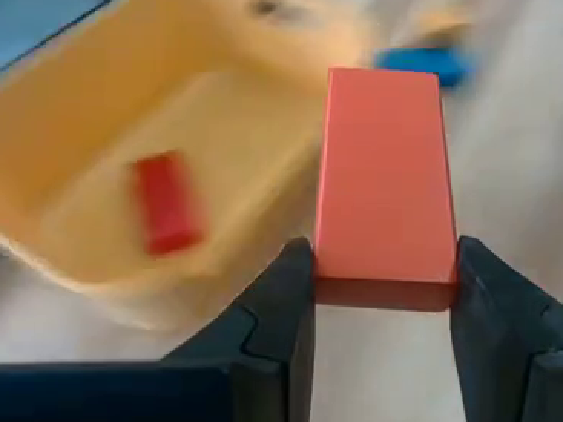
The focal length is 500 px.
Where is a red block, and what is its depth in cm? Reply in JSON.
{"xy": [169, 214], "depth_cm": 26.8}
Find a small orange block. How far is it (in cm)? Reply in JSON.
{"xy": [384, 227], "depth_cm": 10.5}
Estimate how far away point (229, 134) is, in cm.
32.1
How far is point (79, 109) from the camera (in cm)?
28.0
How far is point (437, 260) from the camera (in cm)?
10.0
